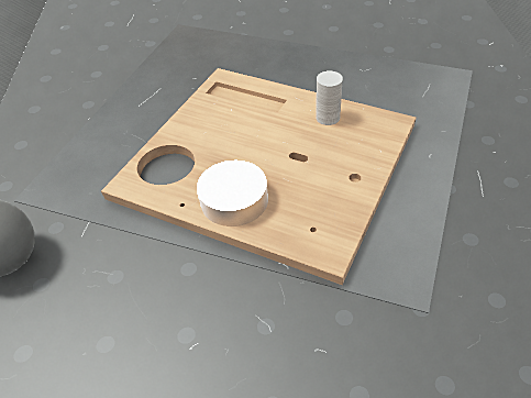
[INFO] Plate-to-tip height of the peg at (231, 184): 18 mm
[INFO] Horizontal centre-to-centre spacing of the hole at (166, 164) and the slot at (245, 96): 112 mm
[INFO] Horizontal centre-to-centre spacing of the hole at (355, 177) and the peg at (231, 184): 100 mm
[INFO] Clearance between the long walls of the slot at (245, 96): 21 mm
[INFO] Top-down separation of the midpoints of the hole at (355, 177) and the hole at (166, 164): 160 mm
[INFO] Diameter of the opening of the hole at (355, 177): 10 mm
